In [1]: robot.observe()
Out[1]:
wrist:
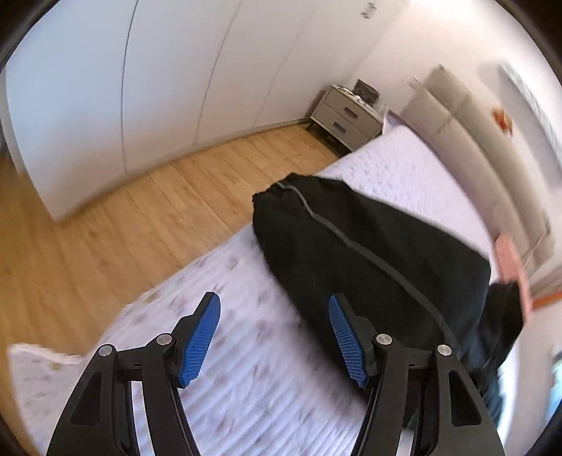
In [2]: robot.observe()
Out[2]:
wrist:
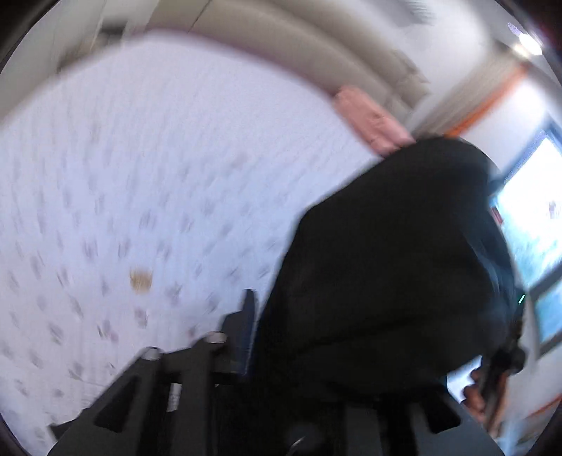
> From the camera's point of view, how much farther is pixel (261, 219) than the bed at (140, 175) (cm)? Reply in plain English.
6.2 cm more distance.
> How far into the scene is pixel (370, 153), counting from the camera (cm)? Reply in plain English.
I'd estimate 82.1 cm.
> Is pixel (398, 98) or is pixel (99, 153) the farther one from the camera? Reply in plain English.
Pixel (398, 98) lies farther out.
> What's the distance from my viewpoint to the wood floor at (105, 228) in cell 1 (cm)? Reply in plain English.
Maybe 63.9 cm.
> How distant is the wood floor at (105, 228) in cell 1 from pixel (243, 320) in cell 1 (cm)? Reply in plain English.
They're about 79.6 cm apart.
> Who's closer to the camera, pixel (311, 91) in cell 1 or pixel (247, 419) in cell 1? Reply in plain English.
Closer: pixel (247, 419) in cell 1
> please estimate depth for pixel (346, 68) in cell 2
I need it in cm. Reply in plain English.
About 96.6 cm.
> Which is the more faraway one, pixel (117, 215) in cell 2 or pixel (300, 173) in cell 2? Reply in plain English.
Farther: pixel (300, 173) in cell 2
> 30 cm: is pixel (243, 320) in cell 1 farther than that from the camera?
No
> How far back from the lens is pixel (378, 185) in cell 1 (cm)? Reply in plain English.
Depth: 38.7 cm.
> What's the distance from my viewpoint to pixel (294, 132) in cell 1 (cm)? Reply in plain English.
Its depth is about 148.6 cm.
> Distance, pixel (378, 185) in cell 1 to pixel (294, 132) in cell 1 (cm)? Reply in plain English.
That's roughly 129.6 cm.
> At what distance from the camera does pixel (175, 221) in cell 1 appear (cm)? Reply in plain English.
I'd estimate 79.0 cm.
